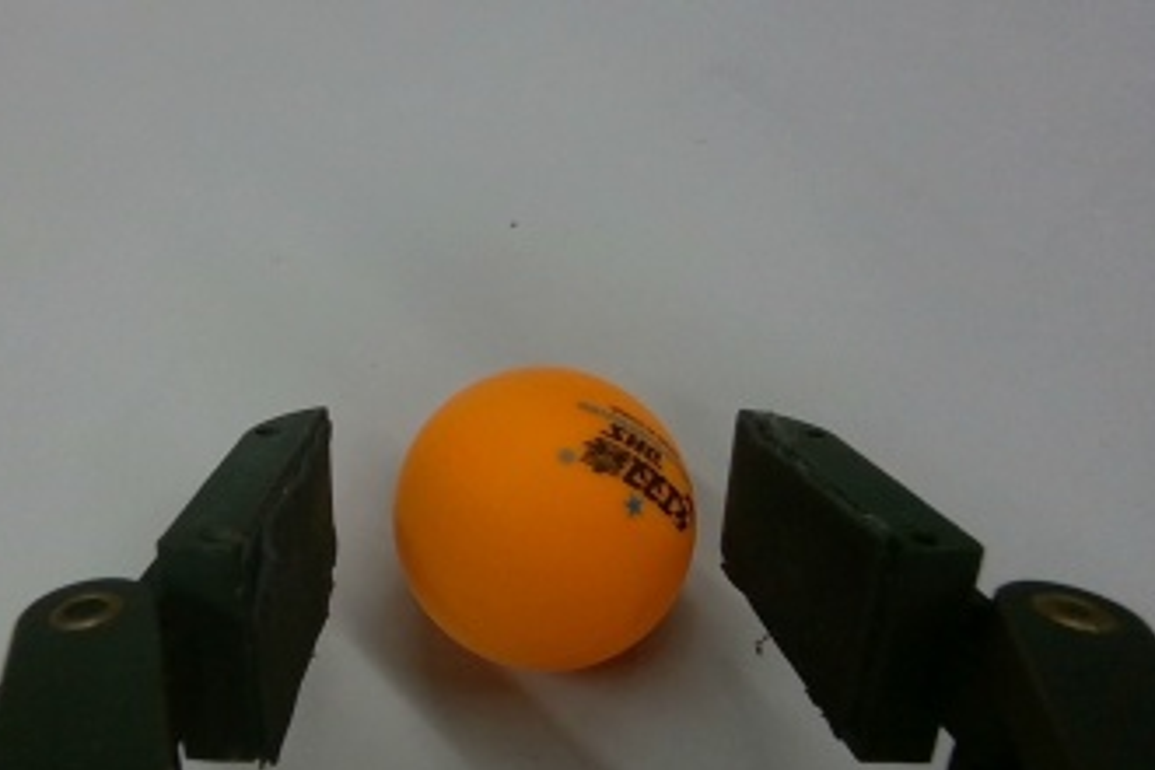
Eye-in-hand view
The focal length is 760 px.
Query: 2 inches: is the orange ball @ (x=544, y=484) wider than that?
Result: no
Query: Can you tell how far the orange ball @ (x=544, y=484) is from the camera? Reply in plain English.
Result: The z-distance from the camera to the orange ball @ (x=544, y=484) is 8.5 centimetres.
